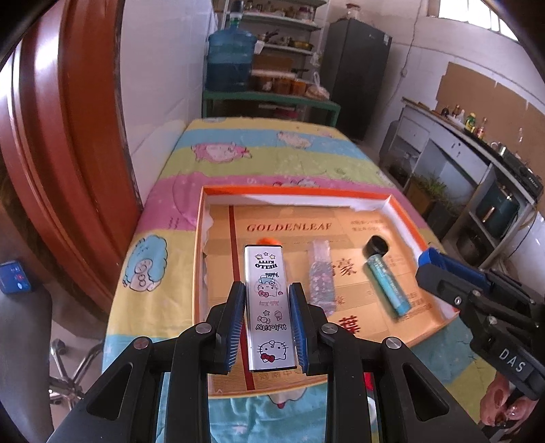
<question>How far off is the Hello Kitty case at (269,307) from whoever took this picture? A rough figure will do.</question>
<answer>~11 cm.</answer>
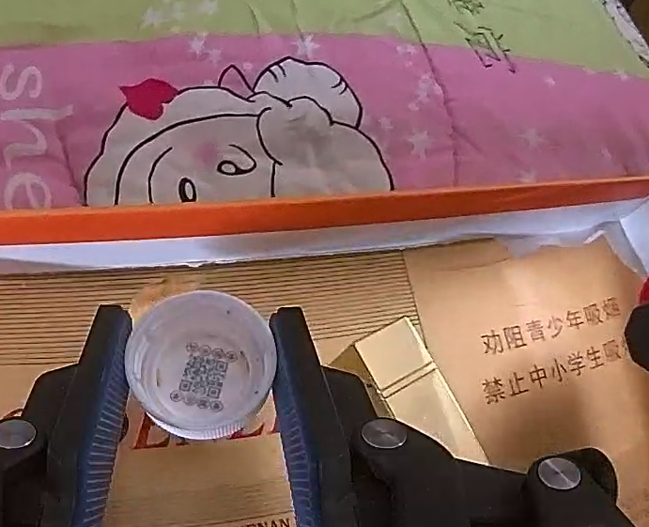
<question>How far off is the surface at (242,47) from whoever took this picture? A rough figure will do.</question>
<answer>~19 cm.</answer>
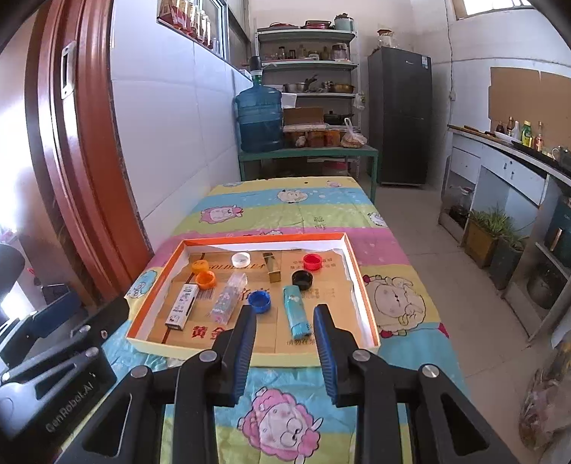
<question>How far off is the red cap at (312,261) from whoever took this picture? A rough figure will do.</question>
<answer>~38 cm.</answer>
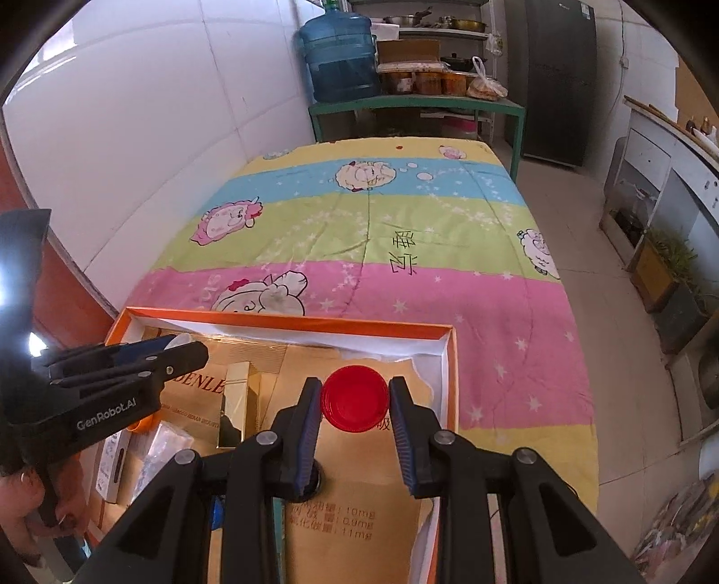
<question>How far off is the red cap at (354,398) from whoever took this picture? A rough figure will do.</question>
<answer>~12 cm.</answer>
